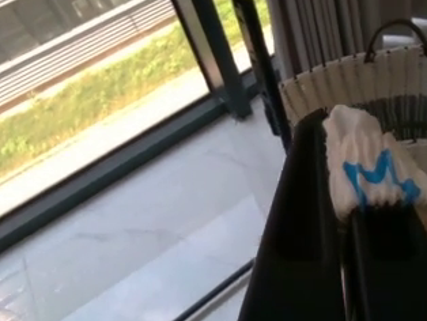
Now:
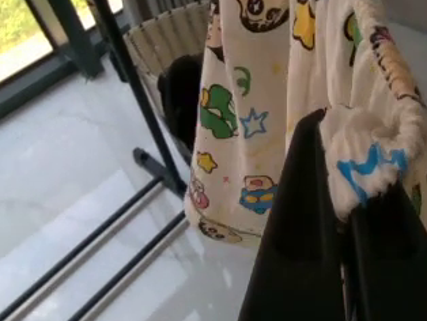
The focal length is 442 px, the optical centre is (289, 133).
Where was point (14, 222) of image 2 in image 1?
[160, 248]
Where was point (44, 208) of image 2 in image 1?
[186, 239]
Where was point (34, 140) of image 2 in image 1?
[185, 171]
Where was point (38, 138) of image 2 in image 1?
[188, 169]
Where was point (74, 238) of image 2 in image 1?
[210, 274]
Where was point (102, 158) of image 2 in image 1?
[243, 196]
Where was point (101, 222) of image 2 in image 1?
[236, 261]
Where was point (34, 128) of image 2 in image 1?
[186, 159]
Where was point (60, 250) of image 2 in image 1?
[197, 284]
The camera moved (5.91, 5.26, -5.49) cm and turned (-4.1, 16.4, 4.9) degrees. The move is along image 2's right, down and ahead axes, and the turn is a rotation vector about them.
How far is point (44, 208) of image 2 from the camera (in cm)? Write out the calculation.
Match in image 1: (186, 239)
Lens distortion: small
With the camera's turn undone = (186, 239) rotated by (4.1, -16.4, -4.9) degrees = (52, 231)
Parallax in y = 231 - 208 = 23 px
Pixels from centre = 231 - 133 = 98 px
Depth = (focal length · move down - pixels from centre · move ahead) / parallax = (442 · 5.26 - 98 · (-5.49)) / 23 = (2324.92 - (-538.02)) / 23 = 2862.94 / 23 = 124.5 cm
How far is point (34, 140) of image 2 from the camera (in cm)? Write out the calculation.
Match in image 1: (185, 171)
Lens distortion: small
With the camera's turn undone = (185, 171) rotated by (4.1, -16.4, -4.9) degrees = (41, 157)
Parallax in y = 157 - 140 = 17 px
Pixels from centre = 157 - 133 = 24 px
Depth = (focal length · move down - pixels from centre · move ahead) / parallax = (442 · 5.26 - 24 · (-5.49)) / 17 = (2324.92 - (-131.76)) / 17 = 2456.68 / 17 = 144.5 cm
